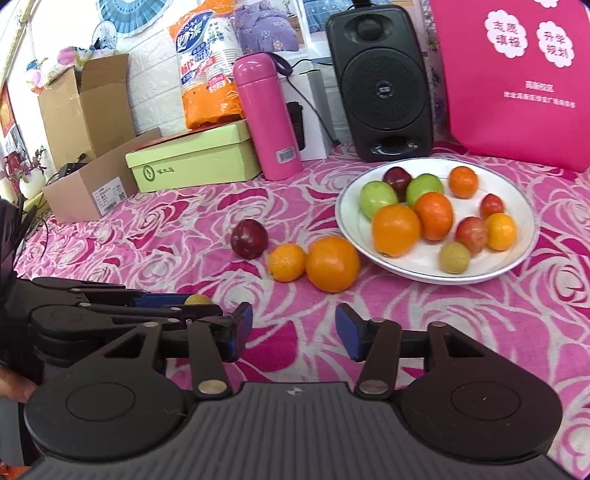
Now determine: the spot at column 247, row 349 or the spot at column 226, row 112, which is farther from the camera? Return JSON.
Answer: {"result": "spot at column 226, row 112"}
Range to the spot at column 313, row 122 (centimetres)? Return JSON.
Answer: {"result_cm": 40.3}
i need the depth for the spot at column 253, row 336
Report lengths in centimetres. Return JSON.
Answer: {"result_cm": 19.2}
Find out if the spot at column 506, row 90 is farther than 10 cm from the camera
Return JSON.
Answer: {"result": true}
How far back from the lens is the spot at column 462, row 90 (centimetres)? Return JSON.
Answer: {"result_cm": 27.2}
